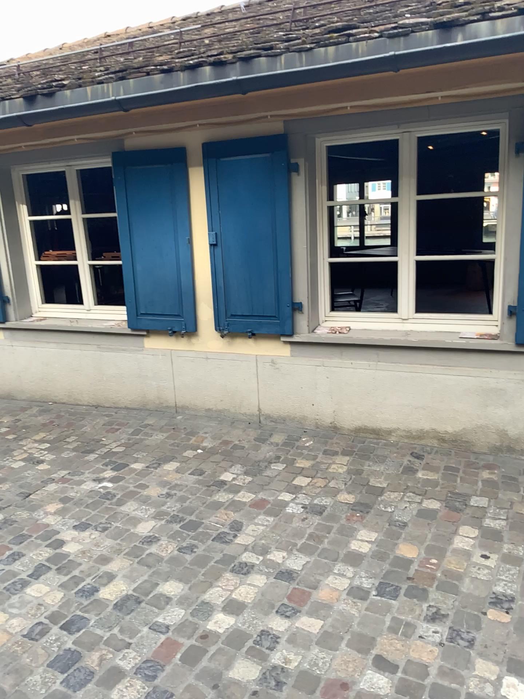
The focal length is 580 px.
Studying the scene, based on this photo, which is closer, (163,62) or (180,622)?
(180,622)

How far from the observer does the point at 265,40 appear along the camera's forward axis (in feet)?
11.0

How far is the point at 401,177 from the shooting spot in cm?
357

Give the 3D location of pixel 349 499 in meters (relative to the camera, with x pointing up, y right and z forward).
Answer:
(-0.82, 0.46, 3.01)

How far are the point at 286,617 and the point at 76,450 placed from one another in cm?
210

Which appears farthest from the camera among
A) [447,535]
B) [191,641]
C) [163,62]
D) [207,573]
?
[163,62]

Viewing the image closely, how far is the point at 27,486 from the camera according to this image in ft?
11.0

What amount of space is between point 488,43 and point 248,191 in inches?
61.6

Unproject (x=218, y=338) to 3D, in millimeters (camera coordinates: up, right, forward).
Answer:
(22, -295, 4027)

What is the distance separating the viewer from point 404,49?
9.40ft

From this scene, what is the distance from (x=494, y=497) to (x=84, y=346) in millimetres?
3141

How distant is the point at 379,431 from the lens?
3.73 m

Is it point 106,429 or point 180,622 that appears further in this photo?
point 106,429

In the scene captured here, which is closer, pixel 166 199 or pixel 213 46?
pixel 213 46

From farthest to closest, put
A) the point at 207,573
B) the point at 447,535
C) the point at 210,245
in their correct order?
the point at 210,245, the point at 447,535, the point at 207,573

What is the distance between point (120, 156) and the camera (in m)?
4.00

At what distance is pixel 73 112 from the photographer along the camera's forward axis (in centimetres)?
371

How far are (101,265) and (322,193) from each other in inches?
76.1

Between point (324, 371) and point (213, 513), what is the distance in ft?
4.20

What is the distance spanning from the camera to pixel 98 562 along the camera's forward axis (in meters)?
2.57

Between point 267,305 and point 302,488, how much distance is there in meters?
1.25

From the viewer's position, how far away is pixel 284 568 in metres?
2.47

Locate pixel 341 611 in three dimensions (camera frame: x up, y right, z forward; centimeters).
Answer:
(-102, 30, 220)
